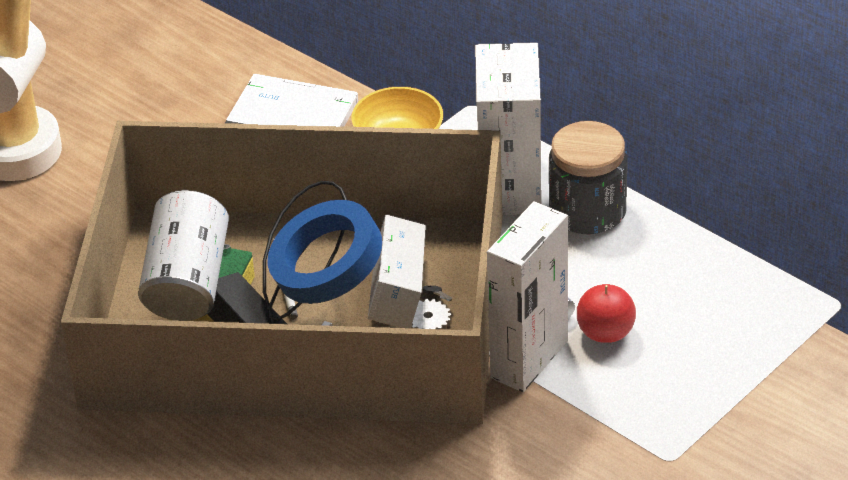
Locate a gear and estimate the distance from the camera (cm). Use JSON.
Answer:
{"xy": [431, 315], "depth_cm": 250.6}

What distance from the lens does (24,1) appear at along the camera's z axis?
100.95 inches

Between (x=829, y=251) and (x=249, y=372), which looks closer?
(x=249, y=372)

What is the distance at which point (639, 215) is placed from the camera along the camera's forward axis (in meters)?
2.62

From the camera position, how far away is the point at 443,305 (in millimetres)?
2510

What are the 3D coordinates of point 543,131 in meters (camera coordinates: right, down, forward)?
(0.153, -0.139, 3.178)

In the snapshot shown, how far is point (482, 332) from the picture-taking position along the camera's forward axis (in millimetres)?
2357

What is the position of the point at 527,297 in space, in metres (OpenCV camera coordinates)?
(0.098, 0.055, 2.354)

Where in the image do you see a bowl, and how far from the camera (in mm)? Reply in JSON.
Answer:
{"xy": [398, 109], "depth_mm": 2743}

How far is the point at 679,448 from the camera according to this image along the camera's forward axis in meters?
2.37

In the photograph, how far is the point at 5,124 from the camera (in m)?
2.67

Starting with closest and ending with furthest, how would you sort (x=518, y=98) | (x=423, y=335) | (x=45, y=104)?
(x=423, y=335), (x=518, y=98), (x=45, y=104)

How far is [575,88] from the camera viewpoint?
10.127ft

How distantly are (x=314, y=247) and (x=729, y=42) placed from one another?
584mm

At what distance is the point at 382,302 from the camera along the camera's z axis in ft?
7.86

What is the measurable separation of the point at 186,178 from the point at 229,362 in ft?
1.01

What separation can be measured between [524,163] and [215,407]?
0.42m

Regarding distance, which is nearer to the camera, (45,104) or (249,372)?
(249,372)

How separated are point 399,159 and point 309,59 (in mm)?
311
